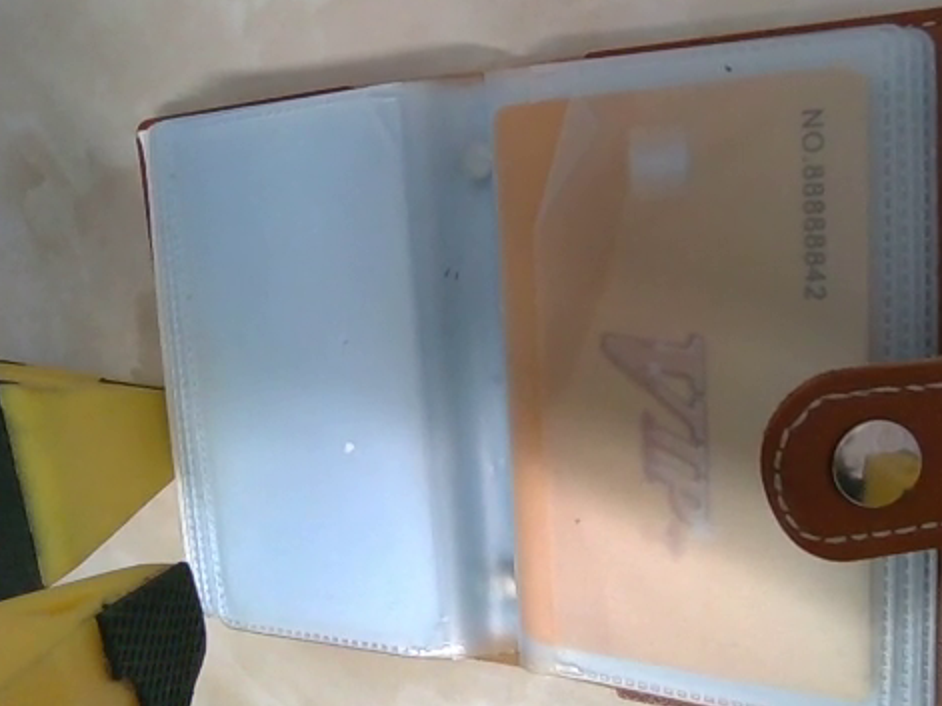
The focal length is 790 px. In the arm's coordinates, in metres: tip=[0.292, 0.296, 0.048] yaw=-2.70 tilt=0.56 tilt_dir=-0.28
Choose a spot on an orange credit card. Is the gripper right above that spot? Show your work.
Orange credit card: pixel (679, 399)
Where the gripper would land: (642, 543)
Error right in the image ≈ 0.005 m
Error up in the image ≈ 0.022 m
Image right, in the arm's axes = (cos(yaw), sin(yaw)) = (cos(-2.70), sin(-2.70)) = (-0.904, -0.427)
Image up, in the arm's axes = (-sin(yaw), cos(yaw)) = (0.427, -0.904)
Move = error right * image right + error up * image up = 0.005 * (-0.904, -0.427) + 0.022 * (0.427, -0.904) = (0.005, -0.022) m
New position = tip + move = (0.292, 0.296) + (0.005, -0.022) = (0.297, 0.274) m
Length of the move = sqrt(0.005^2 + (-0.022)^2) = 0.023 m
Lined up (within 0.02 m)? 0.023 >= 0.02, so no
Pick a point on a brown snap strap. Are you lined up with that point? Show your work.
Brown snap strap: pixel (939, 449)
Where the gripper would land: (642, 543)
Error right in the image ≈ 0.037 m
Error up in the image ≈ 0.020 m
Image right, in the arm's axes = (cos(yaw), sin(yaw)) = (cos(-2.70), sin(-2.70)) = (-0.904, -0.427)
Image up, in the arm's axes = (-sin(yaw), cos(yaw)) = (0.427, -0.904)
Move = error right * image right + error up * image up = 0.037 * (-0.904, -0.427) + 0.020 * (0.427, -0.904) = (-0.025, -0.034) m
New position = tip + move = (0.292, 0.296) + (-0.025, -0.034) = (0.267, 0.262) m
Length of the move = sqrt((-0.025)^2 + (-0.034)^2) = 0.042 m
Lined up (within 0.02 m)? 0.042 >= 0.02, so no
